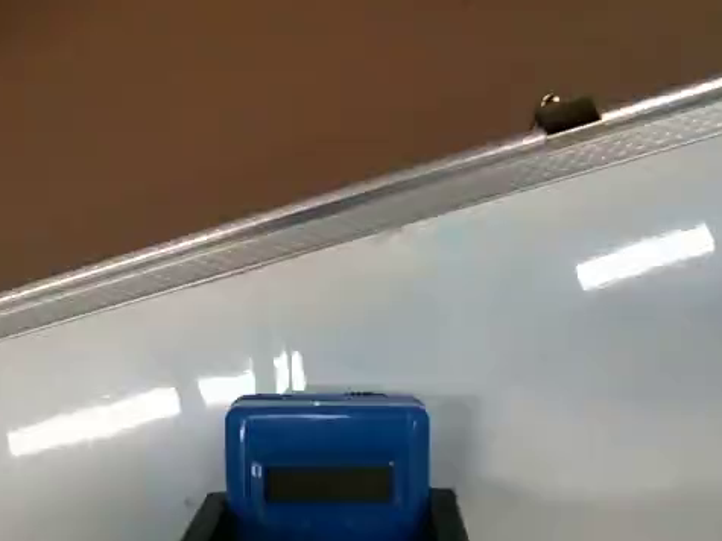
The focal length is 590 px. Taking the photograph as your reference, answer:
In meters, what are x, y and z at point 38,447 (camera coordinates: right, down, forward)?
(-0.106, 0.058, 0.190)

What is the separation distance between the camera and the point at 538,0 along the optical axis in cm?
19.4

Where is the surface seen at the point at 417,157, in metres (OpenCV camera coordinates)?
(0.018, -0.036, 0.193)

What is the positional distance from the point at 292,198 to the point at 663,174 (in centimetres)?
11.3

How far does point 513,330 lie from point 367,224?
0.054m

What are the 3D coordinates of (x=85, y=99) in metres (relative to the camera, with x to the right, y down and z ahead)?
(-0.102, -0.063, 0.222)

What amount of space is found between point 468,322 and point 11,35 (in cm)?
20.7

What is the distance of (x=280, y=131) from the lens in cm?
20.4

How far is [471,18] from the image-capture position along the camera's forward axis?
0.649ft

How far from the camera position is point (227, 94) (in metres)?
0.211

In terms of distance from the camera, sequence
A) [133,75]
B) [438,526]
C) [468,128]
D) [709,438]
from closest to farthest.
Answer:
[438,526] → [709,438] → [468,128] → [133,75]

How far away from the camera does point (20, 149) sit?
8.78 inches

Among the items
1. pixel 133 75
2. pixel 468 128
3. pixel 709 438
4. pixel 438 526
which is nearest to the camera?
pixel 438 526

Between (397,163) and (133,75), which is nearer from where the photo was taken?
(397,163)

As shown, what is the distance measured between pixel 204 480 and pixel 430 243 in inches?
3.96

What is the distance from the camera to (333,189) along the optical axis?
0.183 meters

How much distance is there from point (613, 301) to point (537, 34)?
0.090m

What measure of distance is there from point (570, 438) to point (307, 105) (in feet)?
0.444

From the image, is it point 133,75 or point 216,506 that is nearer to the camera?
point 216,506

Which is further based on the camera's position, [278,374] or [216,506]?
[278,374]

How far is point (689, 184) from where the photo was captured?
165 mm

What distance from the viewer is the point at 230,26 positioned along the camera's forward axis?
0.215m

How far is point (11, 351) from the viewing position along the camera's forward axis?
197mm
